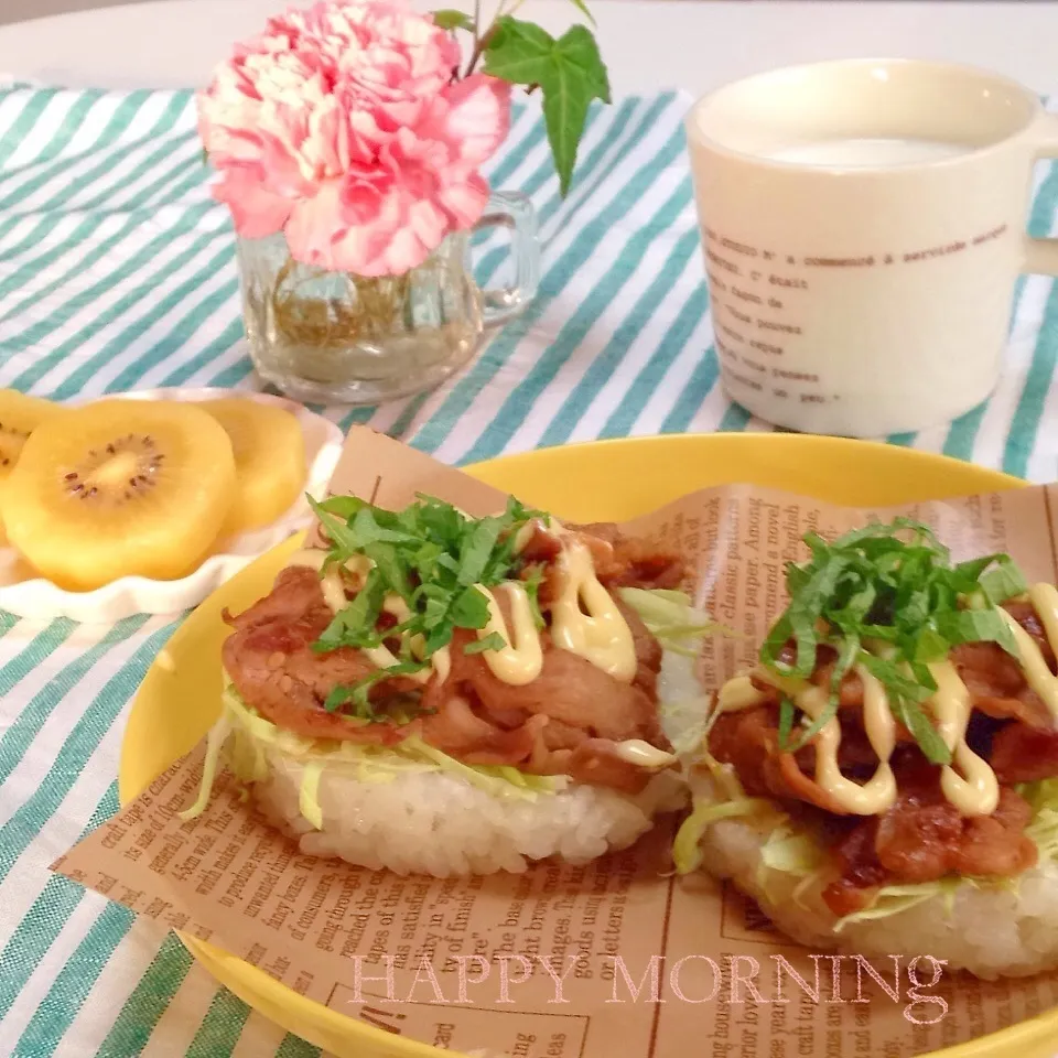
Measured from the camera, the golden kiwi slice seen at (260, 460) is 17.3 inches away.
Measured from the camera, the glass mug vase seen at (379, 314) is 18.5 inches away.
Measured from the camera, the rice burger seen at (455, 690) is 13.0 inches away.
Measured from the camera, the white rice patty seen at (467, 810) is 13.2 inches away.
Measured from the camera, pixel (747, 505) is 15.1 inches away.
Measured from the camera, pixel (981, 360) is 17.3 inches away.
